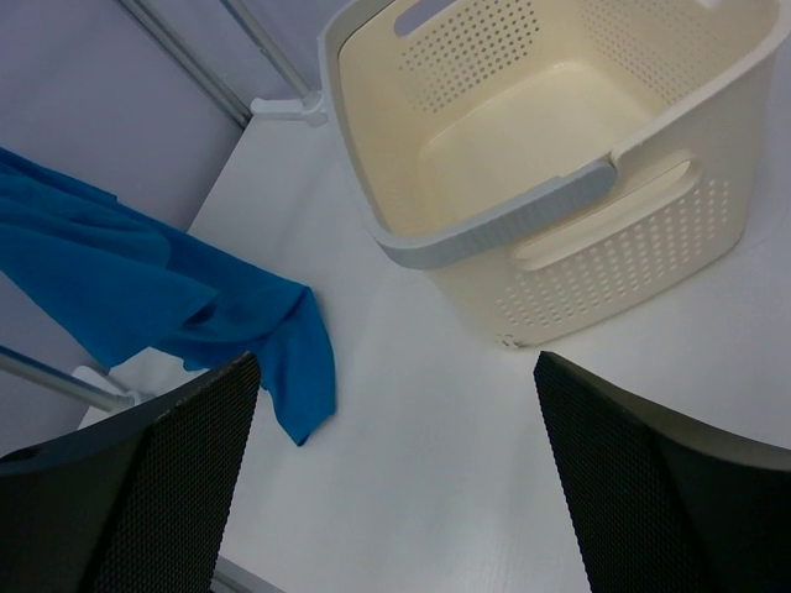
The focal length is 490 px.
end effector to the cream basket located at <550, 155> axial (mm): 373
sideways alignment to the cream basket located at <550, 155> (mm; count right as positive): 165
